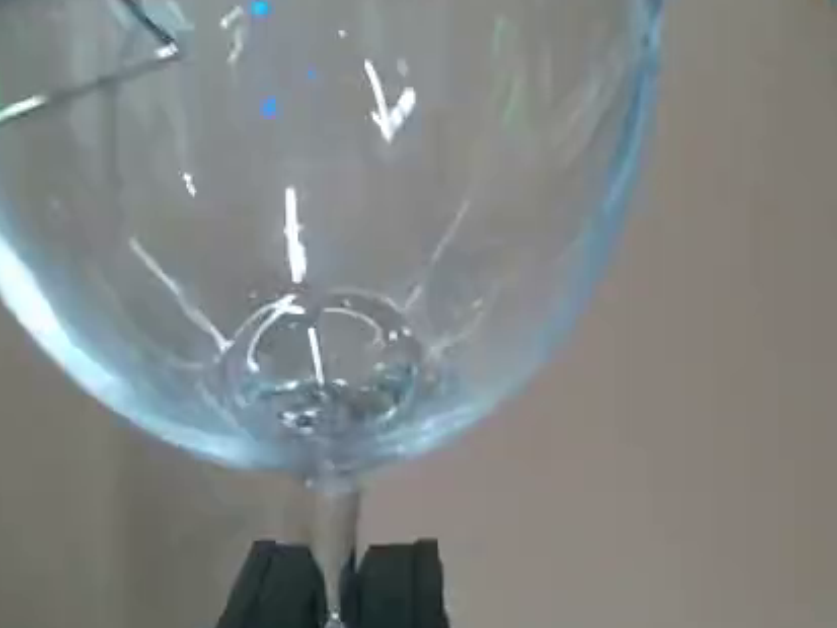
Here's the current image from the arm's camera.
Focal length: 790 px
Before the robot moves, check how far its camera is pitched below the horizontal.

54 degrees

